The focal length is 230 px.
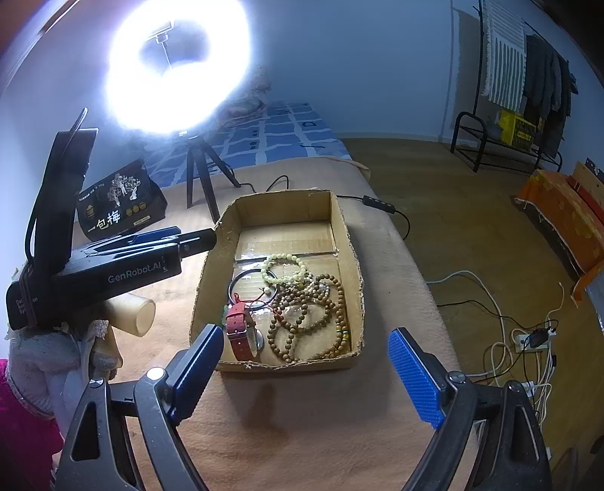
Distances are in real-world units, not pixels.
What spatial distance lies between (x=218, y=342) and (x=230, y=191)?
1.552 ft

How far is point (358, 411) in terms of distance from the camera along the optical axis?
0.203 metres

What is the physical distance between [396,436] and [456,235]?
91.1cm

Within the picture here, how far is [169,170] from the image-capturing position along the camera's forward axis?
0.697 m

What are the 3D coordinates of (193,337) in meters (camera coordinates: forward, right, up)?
(0.210, -0.113, -0.077)

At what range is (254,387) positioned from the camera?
0.750ft

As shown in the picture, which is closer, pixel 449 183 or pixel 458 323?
pixel 458 323

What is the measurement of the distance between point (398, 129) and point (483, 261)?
1349 mm

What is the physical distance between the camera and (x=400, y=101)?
1351 mm

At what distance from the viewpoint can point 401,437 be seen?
0.177 metres

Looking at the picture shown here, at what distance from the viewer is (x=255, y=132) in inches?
34.12

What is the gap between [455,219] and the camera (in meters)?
0.903

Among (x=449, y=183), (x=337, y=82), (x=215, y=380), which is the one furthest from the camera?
(x=337, y=82)

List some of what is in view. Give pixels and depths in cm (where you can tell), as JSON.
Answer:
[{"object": "open cardboard box", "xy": [344, 234], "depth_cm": 30.0}, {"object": "black printed bag", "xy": [117, 204], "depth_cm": 39.9}, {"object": "red-strap watch", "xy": [240, 332], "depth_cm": 20.9}, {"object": "pale green bead bracelet", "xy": [281, 268]}, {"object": "black tripod", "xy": [204, 181], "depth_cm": 40.2}, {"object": "dark bangle", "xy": [242, 280]}]

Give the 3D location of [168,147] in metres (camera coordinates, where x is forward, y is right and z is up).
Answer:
(0.917, -0.682, 0.575)

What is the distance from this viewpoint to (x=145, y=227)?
45.5 cm

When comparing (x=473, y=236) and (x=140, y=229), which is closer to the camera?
(x=140, y=229)

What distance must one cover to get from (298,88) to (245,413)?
5.674 feet
